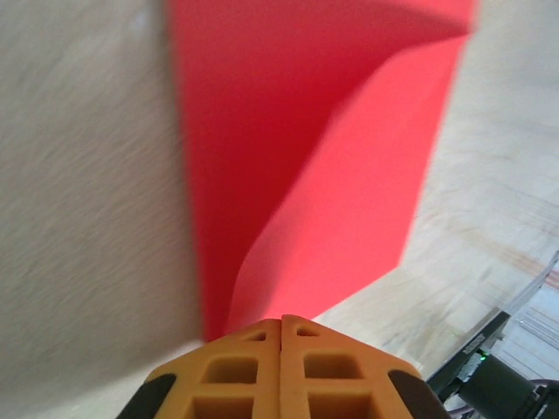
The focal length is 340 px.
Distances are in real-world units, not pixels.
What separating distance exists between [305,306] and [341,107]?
6.9 cm

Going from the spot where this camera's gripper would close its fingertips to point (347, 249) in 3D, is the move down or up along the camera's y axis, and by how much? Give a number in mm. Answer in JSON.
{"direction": "up", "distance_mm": 19}

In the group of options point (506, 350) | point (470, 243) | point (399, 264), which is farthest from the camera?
point (506, 350)

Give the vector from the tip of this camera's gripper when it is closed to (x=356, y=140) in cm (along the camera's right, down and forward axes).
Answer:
(2.2, -5.3, 0.3)

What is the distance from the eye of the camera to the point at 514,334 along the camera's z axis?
2.102 feet

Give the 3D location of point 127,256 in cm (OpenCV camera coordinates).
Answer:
(-3.0, 1.0, 6.9)

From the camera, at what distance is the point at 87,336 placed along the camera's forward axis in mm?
72

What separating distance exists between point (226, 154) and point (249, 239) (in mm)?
25

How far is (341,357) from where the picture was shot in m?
0.071

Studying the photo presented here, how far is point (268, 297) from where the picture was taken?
0.339 feet

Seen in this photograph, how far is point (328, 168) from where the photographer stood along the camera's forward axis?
0.311 feet

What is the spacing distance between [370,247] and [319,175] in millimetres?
51

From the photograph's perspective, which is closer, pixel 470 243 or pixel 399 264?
pixel 399 264

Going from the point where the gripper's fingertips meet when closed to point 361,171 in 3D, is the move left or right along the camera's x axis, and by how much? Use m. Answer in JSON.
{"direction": "right", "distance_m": 0.025}

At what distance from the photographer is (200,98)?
2.49 inches

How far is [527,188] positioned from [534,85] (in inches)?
4.13

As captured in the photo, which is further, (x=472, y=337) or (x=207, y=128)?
(x=472, y=337)

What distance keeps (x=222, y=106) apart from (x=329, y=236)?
59mm

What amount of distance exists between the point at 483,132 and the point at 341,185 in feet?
0.298

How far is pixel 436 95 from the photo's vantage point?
11.2 cm

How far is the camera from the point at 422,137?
11.9cm

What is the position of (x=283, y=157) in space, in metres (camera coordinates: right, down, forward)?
(0.002, -0.012, 0.083)

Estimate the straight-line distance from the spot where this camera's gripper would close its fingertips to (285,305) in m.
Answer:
0.018

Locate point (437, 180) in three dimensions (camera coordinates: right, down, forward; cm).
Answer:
(6.7, -1.1, 14.2)

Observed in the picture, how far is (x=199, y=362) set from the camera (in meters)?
0.068

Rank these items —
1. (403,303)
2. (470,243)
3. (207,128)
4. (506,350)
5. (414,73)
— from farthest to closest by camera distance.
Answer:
(506,350), (470,243), (403,303), (414,73), (207,128)

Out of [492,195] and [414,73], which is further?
[492,195]
